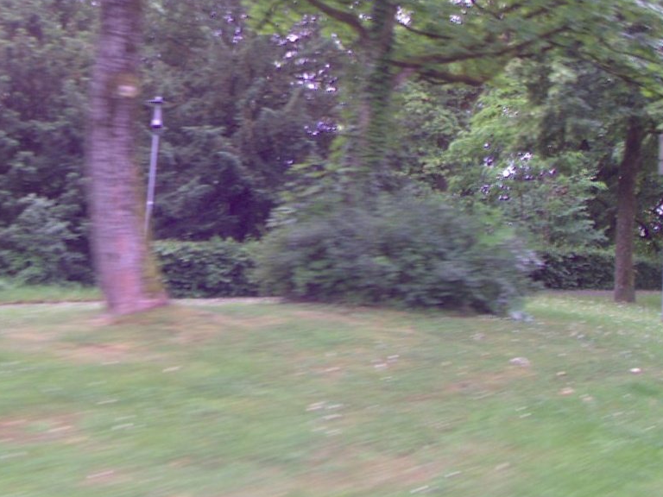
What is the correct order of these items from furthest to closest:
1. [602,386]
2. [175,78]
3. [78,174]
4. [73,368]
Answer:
[78,174] → [175,78] → [602,386] → [73,368]

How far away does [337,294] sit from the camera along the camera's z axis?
10.5 metres

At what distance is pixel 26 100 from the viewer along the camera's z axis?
2004cm

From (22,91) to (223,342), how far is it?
14.6m

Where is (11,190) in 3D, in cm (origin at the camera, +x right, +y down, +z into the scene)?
(-742, -132, 1906)

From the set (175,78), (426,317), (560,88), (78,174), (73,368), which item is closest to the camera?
(73,368)

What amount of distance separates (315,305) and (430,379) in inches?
122

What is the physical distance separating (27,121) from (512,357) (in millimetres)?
14908

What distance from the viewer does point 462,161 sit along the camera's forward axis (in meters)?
32.7

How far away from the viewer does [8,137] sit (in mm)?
20607

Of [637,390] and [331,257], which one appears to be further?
[331,257]

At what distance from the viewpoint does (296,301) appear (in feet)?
34.3

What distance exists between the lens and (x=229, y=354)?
6.96 meters

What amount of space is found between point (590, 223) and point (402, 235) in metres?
20.8

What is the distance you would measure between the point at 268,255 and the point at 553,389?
4.54 metres

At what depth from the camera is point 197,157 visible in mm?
20142

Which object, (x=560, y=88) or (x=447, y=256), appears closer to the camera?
(x=447, y=256)

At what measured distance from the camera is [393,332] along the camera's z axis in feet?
27.9

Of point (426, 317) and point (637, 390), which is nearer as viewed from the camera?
point (637, 390)

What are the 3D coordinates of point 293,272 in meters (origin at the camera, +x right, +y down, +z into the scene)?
(-0.50, 0.28, 10.97)

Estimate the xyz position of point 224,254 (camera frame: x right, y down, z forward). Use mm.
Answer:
(-2330, 127, 18668)

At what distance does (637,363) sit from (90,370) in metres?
5.44

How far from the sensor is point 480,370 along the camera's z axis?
7.56 m
